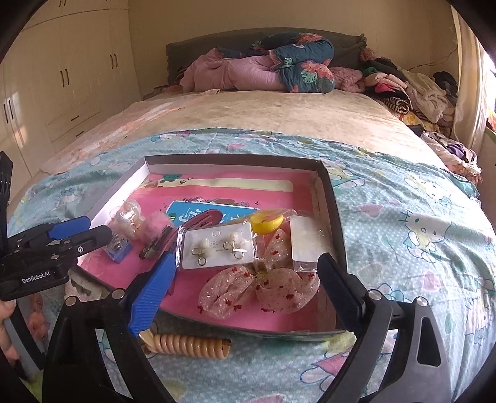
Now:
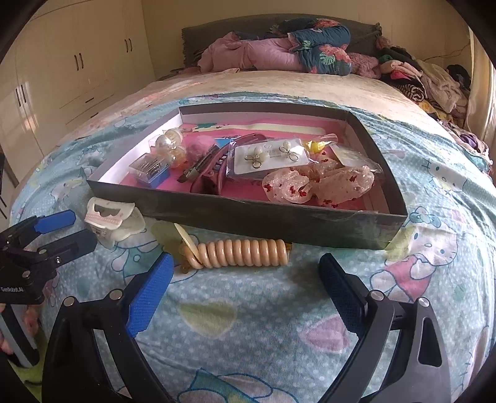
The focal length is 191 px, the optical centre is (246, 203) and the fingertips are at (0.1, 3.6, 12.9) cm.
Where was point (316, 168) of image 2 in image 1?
[263, 263]
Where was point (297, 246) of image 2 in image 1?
[237, 342]
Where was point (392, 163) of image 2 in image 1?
[363, 224]
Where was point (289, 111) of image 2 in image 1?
[255, 163]
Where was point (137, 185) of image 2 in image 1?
[103, 263]
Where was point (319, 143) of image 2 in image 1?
[274, 221]
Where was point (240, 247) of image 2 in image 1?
[185, 343]
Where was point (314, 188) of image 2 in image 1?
[254, 294]
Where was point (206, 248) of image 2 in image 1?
[160, 339]
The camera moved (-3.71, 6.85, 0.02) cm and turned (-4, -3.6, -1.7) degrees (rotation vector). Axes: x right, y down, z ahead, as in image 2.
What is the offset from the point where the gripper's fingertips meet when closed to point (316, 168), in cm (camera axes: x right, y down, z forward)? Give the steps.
In image 1: (263, 263)
Lens distortion: small
Corrected for the turn = (263, 263) rotated by (4, 3.6, 1.7) degrees = (273, 250)
Disparity in y = 250 - 168 = 82 px
Pixels from centre = 250 - 203 = 47 px
Depth = (focal length × move down - pixels from centre × move ahead) / disparity = (191 × 6.85 - 47 × 0.02) / 82 = (1308.35 - 0.94) / 82 = 1307.41 / 82 = 15.9 cm
Right of the camera ≈ 6.3 cm
Down from the camera ≈ -3.1 cm
From the fingertips = (right, down, depth) - fingertips = (6.3, -3.1, 15.9) - (0.1, 3.6, 12.9) = (6.2, -6.7, 3.0) cm
Is that point where the fingertips would close? no
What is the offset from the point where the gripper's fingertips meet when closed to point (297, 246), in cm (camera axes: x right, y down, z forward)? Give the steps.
In image 1: (237, 342)
Lens distortion: too large to triangulate
Estimated depth ≈ 12.6 cm
Right of the camera ≈ 3.5 cm
Down from the camera ≈ 3.0 cm
From the fingertips = (right, down, depth) - fingertips = (3.5, 3.0, 12.6) - (0.1, 3.6, 12.9) = (3.4, -0.6, -0.3) cm
Is that point where the fingertips would close? maybe
